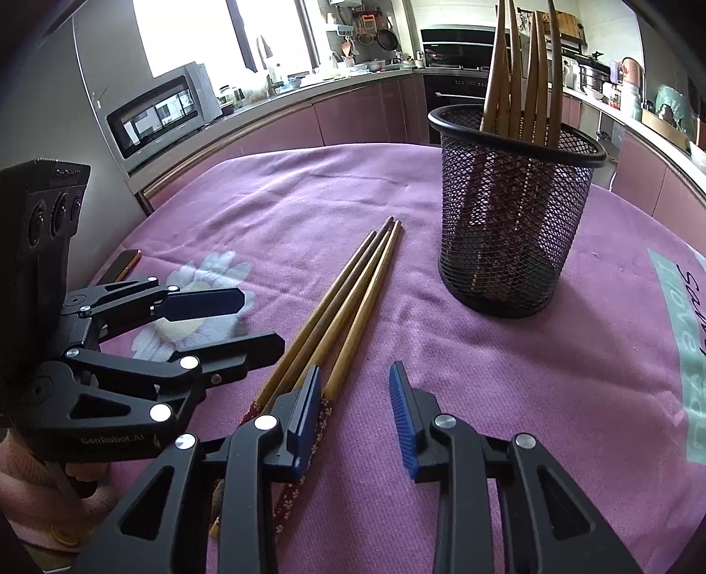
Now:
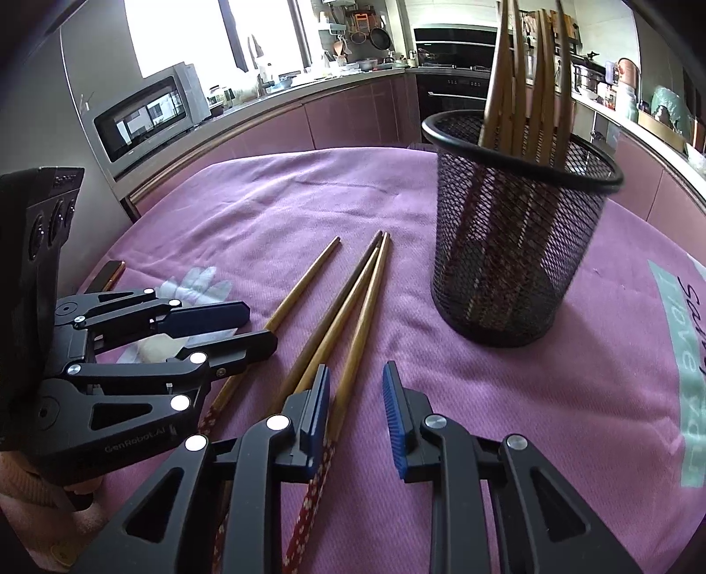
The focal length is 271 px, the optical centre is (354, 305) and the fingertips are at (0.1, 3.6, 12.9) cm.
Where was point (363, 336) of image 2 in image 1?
[369, 308]
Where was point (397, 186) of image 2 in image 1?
[407, 178]
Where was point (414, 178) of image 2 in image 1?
[423, 171]
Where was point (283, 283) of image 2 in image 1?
[300, 263]
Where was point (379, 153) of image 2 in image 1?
[389, 149]
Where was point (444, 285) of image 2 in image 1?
[450, 260]
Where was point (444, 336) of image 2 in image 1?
[451, 307]
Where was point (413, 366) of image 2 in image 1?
[423, 333]
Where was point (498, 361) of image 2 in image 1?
[502, 329]
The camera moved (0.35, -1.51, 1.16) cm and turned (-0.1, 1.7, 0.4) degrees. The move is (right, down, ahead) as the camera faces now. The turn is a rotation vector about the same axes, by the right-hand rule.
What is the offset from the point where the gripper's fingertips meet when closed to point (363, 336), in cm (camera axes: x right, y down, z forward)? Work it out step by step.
Same point in image 1: (369, 308)
Lens distortion: small
Corrected for the turn = (369, 308) rotated by (0.1, -1.7, -0.4) degrees = (361, 307)
Shift in y = 307 - 336 = -29 px
Pixels from centre = 307 - 305 = 2 px
Depth = (focal length * move down - pixels from centre * move ahead) / shift = (271 * (-1.51) - 2 * 1.16) / (-29) = (-409.21 - 2.32) / (-29) = -411.53 / (-29) = 14.2 cm
Right of the camera = (x - centre x) * depth / focal length = (363 - 354) * 14.2 / 271 = 0.5 cm
Down from the camera = (y - centre y) * depth / focal length = (336 - 305) * 14.2 / 271 = 1.6 cm
From the fingertips = (right, down, depth) - fingertips = (0.5, 1.6, 14.2) - (0.1, 3.6, 12.9) = (0.4, -2.0, 1.3) cm
Between the fingers? no
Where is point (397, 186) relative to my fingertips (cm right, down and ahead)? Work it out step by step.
Same point in image 1: (407, 178)
Lens distortion: small
Corrected for the turn = (407, 178) rotated by (0.1, -1.7, -0.4) degrees = (398, 178)
Shift in y = 178 - 186 = -8 px, too small to triangulate
Estimated depth ~ 22.9 cm
Right of the camera ~ 4.0 cm
Down from the camera ~ -10.9 cm
From the fingertips = (right, down, depth) - fingertips = (4.0, -10.9, 22.9) - (0.1, 3.6, 12.9) = (3.9, -14.5, 10.0) cm
Between the fingers? no
